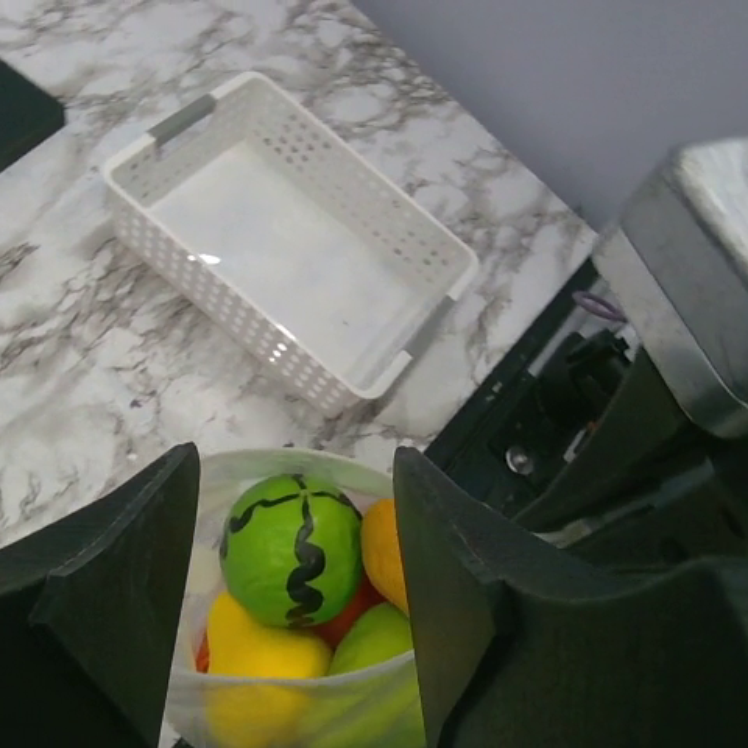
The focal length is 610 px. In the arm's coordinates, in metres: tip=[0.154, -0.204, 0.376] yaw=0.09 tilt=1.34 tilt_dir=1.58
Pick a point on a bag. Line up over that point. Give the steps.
Bag: at (365, 708)
Where the gripper would land: (165, 607)
Gap right in the picture: about 0.074 m
Gap up in the picture: about -0.061 m
Picture right, in the arm's axes = (cos(yaw), sin(yaw)) = (cos(0.09), sin(0.09)) = (0.996, 0.090)
Picture up, in the arm's axes = (-sin(yaw), cos(yaw)) = (-0.090, 0.996)
Move = gap right * picture right + gap up * picture up = 0.074 * (0.996, 0.090) + (-0.061) * (-0.090, 0.996) = (0.079, -0.054) m
Goal = tip + move = (0.154, -0.204) + (0.079, -0.054) = (0.233, -0.258) m
Distance to move = sqrt(0.079^2 + (-0.054)^2) = 0.096 m
Already lined up (within 0.02 m)? 0.096 >= 0.02, so no
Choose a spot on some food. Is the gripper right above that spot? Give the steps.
Food: at (292, 561)
Where the gripper would land: (165, 607)
Gap right in the picture: about 0.042 m
Gap up in the picture: about 0.002 m
Picture right, in the arm's axes = (cos(yaw), sin(yaw)) = (cos(0.09), sin(0.09)) = (0.996, 0.090)
Picture up, in the arm's axes = (-sin(yaw), cos(yaw)) = (-0.090, 0.996)
Move = gap right * picture right + gap up * picture up = 0.042 * (0.996, 0.090) + 0.002 * (-0.090, 0.996) = (0.042, 0.006) m
Goal = tip + move = (0.154, -0.204) + (0.042, 0.006) = (0.196, -0.198) m
Distance to move = sqrt(0.042^2 + 0.006^2) = 0.042 m
Lined up (within 0.02 m)? 0.042 >= 0.02, so no
